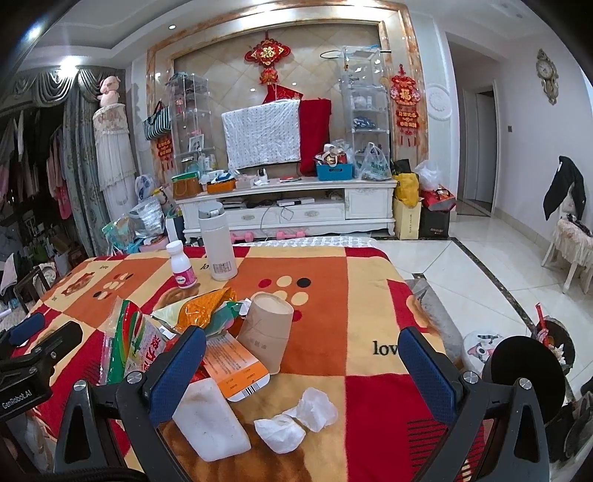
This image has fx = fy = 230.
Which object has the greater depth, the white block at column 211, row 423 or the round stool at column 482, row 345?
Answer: The round stool
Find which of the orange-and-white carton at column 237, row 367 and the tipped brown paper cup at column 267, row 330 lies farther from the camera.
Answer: The tipped brown paper cup
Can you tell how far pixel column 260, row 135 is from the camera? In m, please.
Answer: Approximately 1.89 m
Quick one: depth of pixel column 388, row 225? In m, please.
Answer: Approximately 1.83 m
